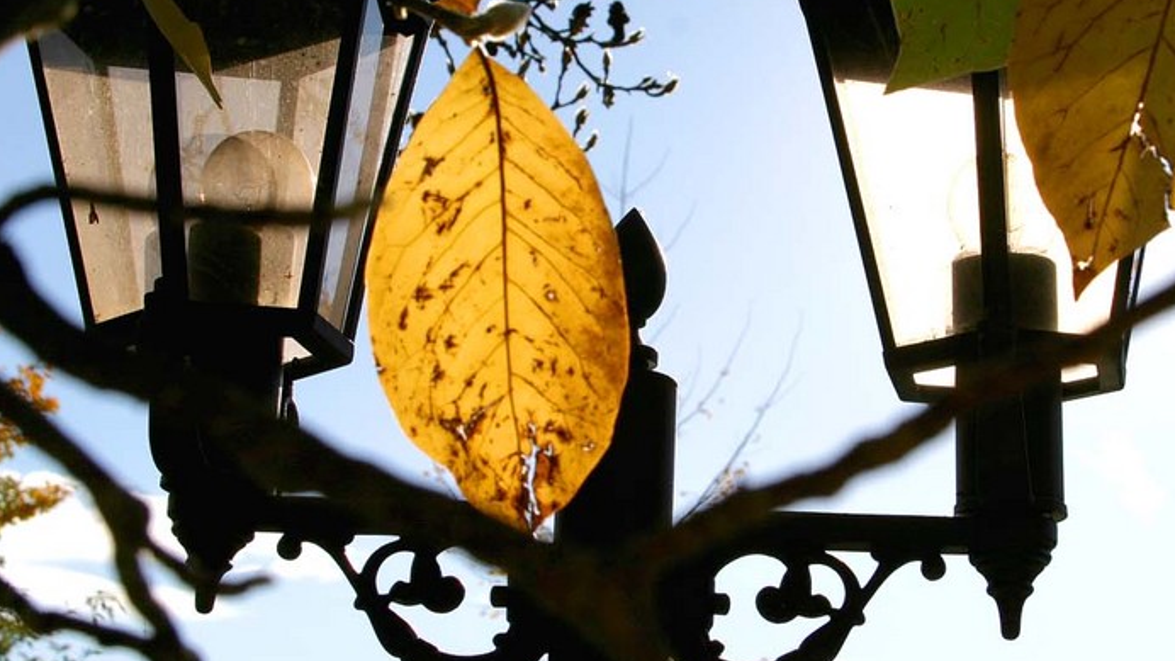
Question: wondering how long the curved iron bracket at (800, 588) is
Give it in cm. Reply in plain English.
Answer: around 28 centimetres

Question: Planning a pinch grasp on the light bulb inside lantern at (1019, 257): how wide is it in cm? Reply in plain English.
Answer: My estimate is 8 centimetres.

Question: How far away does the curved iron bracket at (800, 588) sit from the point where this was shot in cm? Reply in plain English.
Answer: Depth: 214 centimetres.

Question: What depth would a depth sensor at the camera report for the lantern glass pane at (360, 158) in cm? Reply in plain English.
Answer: Depth: 225 centimetres.

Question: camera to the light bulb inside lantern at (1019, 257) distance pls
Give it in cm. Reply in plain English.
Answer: 217 centimetres from the camera.

